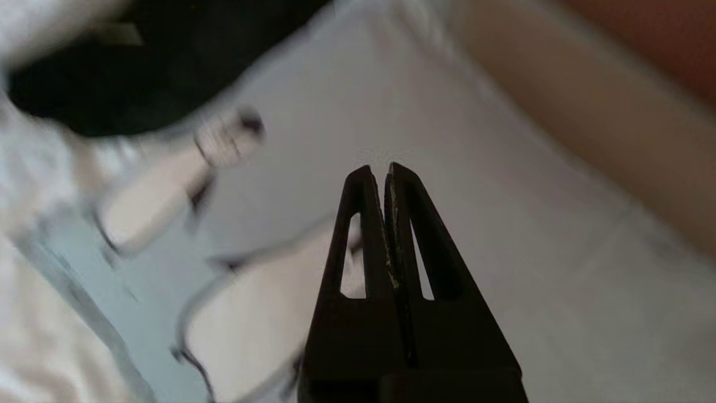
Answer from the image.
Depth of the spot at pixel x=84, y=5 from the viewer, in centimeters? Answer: 39.6 centimeters
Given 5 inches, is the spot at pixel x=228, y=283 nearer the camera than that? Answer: no
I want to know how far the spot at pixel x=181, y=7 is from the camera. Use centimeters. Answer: 44.8 centimeters
